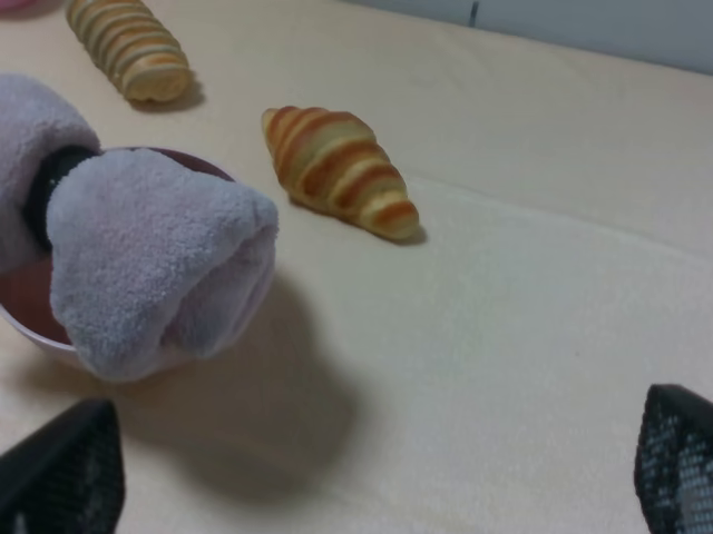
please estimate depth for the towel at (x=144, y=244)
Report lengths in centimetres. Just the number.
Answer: 28.1
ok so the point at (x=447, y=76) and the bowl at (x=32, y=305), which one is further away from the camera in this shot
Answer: point at (x=447, y=76)
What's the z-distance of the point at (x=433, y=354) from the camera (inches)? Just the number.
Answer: 16.6
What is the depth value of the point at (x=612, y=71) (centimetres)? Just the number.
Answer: 62.8
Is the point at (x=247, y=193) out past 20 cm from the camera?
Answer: Yes.
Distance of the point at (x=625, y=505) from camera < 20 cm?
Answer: No.
